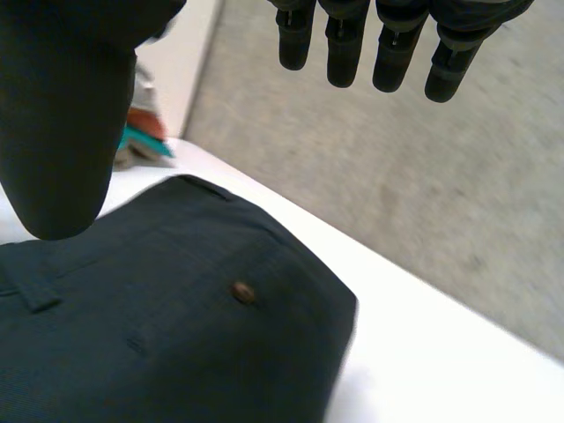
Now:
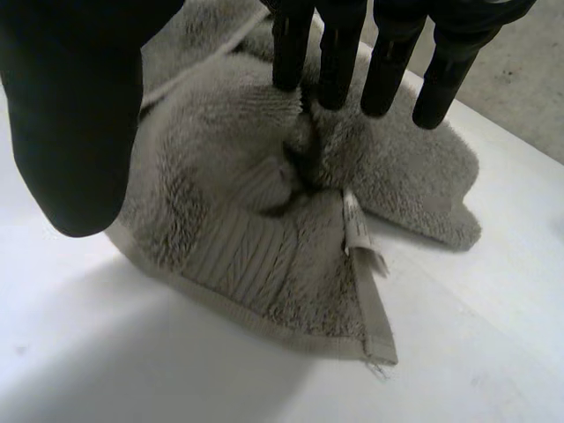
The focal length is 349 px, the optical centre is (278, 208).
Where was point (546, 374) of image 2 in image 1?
out of view
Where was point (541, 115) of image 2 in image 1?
[520, 306]
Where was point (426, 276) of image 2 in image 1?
out of view
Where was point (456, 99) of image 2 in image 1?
[429, 283]
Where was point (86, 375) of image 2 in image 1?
out of view
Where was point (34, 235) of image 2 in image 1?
out of view
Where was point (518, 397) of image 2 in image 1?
out of view
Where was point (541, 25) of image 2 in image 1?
[496, 219]
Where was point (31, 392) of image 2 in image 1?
out of view
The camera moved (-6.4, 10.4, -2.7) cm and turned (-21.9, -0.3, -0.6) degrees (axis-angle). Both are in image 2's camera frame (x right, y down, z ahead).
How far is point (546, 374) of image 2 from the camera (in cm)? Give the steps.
Same point in image 1: out of view, so can't triangulate
Depth ≈ 19.0 cm
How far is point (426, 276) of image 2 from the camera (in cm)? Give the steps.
Same point in image 1: out of view, so can't triangulate
Depth ≈ 21.3 cm
